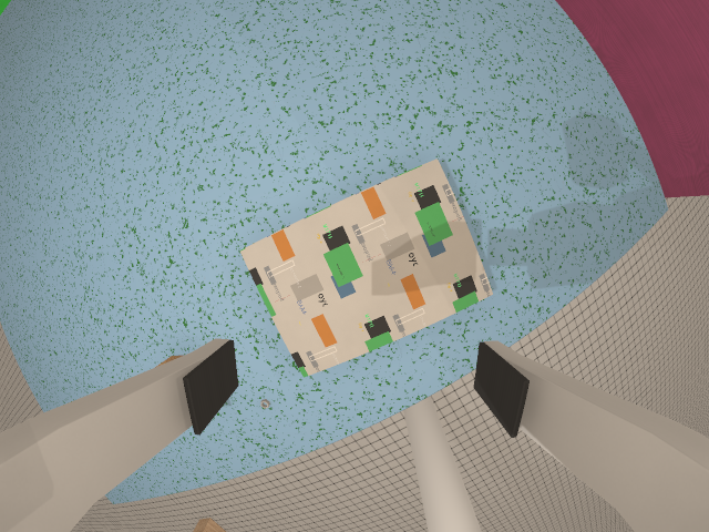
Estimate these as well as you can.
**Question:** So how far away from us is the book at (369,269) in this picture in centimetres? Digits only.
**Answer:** 29.0

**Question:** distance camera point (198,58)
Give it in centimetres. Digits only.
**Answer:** 29.0

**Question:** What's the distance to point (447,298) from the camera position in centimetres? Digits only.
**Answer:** 29.1

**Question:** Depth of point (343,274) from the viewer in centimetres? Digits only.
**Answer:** 29.1

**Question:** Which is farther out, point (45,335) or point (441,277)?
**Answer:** point (45,335)

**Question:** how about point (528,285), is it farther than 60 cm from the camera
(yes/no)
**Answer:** No.

